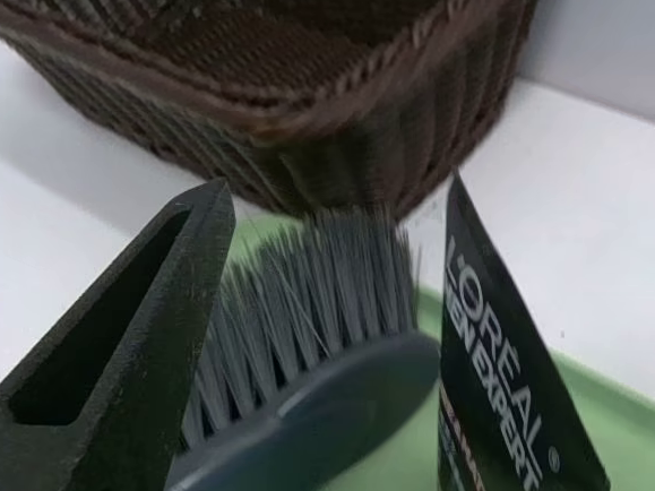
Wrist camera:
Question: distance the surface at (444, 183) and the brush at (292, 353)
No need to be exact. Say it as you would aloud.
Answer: seventeen centimetres

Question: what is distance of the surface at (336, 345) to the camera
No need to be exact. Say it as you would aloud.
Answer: twenty-three centimetres

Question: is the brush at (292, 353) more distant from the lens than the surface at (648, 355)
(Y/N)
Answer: N

